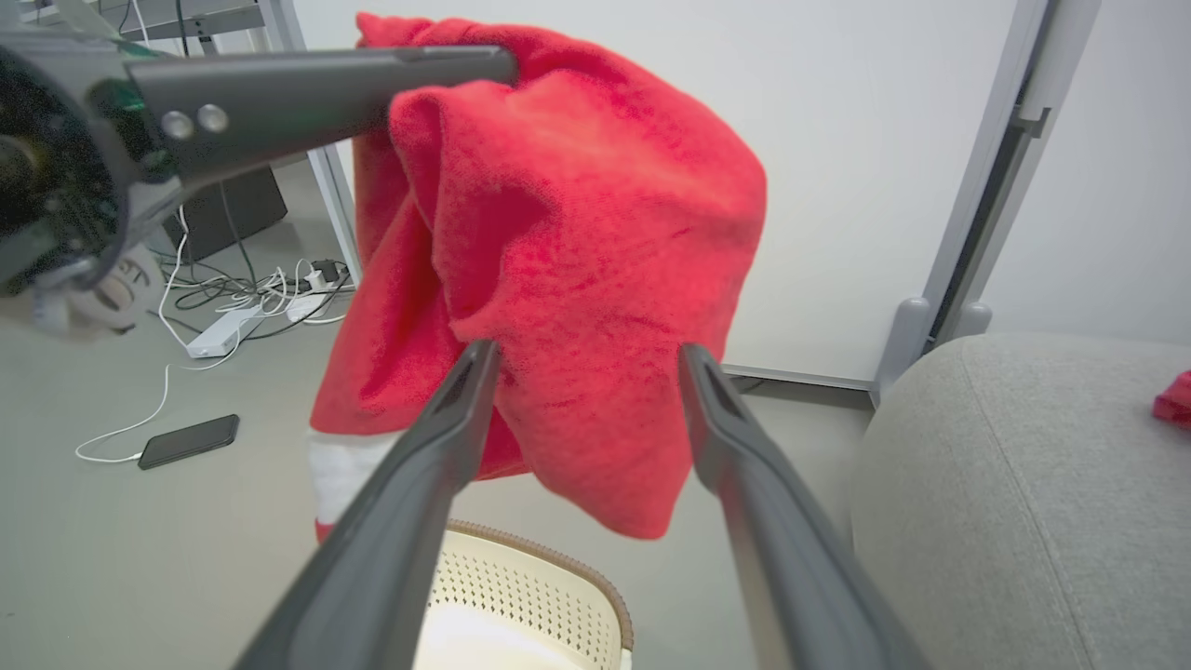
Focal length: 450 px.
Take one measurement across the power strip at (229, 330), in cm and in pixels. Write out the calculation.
Actual size ~ 21.2 cm
Endpoints: (196, 358), (259, 307)
Size in the image = sqrt((259 - 196)**2 + (358 - 307)**2) = 81 px
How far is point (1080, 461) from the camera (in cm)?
26.5
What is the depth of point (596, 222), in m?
0.097
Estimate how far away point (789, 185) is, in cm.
60.8
